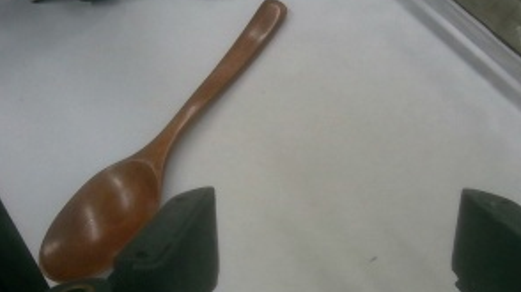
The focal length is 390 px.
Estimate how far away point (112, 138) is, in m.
0.21
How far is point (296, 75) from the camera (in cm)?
21.2
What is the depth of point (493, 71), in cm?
20.7
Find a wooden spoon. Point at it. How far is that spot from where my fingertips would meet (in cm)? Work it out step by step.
Where the fingertips would meet: pixel (331, 215), depth ~ 11.2 cm
Wooden spoon: pixel (112, 207), depth ~ 17.6 cm
Forward = object depth - fingertip depth = 17.6 - 11.2 = 6.4 cm
Right of the fingertips ~ -9.5 cm
Down from the fingertips ~ 0.1 cm
Distance = sqrt(forward**2 + right**2 + down**2) = sqrt(6.4**2 + (-9.5)**2 + 0.1**2) = 11.5 cm
